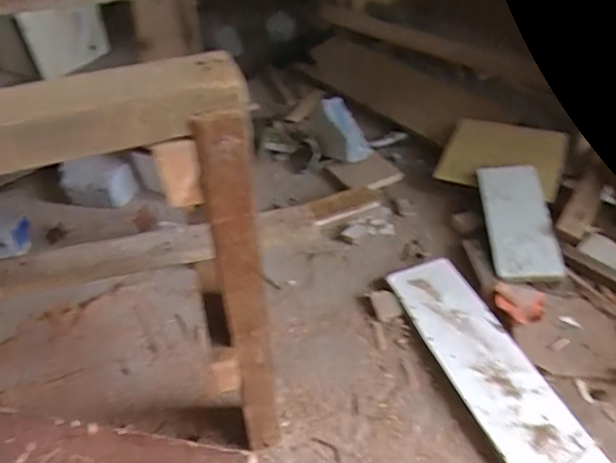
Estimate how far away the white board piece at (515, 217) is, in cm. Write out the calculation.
Opposite edges: (509, 165), (532, 282)
True span ≈ 21.6 cm
Span in pixels = √((532 − 509)² + (282 − 165)²) = 119 px
Focal length ≈ 520 px
Depth = focal length × true span / span in pixels = 520 × 21.6 / 119 = 94.4 cm
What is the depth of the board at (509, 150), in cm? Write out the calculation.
Opposite edges: (445, 145), (563, 169)
True span ≈ 24.4 cm
Span in pixels = √((563 − 445)² + (169 − 145)²) = 120 px
Depth = focal length × true span / span in pixels = 520 × 24.4 / 120 = 105.7 cm
